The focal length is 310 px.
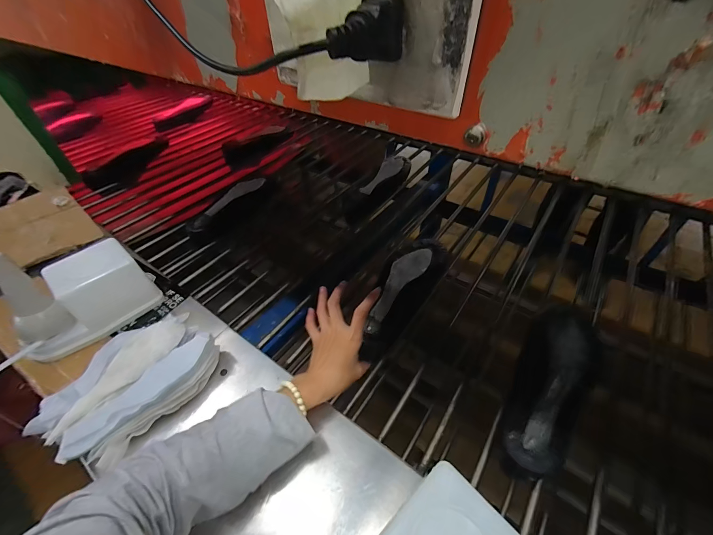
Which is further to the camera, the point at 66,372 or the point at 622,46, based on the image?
the point at 66,372

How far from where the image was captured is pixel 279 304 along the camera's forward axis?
0.784m

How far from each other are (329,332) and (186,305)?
0.304m

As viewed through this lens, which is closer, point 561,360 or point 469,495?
point 469,495

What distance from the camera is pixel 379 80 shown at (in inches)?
6.19

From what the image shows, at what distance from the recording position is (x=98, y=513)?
23.5cm

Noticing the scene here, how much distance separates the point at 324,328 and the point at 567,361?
0.353m

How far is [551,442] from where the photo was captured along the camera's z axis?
0.383 m

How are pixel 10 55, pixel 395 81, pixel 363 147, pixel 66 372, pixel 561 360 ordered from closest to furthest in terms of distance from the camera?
pixel 395 81, pixel 561 360, pixel 66 372, pixel 10 55, pixel 363 147

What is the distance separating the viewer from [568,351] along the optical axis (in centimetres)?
45.5

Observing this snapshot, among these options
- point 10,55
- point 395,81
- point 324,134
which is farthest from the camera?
point 324,134

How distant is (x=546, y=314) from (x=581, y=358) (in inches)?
3.05

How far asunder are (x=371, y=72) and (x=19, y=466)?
1.599 meters

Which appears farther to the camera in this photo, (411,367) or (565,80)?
(411,367)

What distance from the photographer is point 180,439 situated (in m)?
0.308

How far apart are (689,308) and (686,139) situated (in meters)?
1.093

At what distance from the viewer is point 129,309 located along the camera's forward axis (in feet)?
1.736

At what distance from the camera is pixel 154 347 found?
460 millimetres

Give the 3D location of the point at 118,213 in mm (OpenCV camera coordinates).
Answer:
(-684, -153, 885)

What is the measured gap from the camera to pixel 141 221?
878mm

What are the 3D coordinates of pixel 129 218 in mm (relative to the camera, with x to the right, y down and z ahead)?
(-647, -139, 878)

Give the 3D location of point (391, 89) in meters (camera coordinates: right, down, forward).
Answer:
(0.018, -0.091, 0.157)
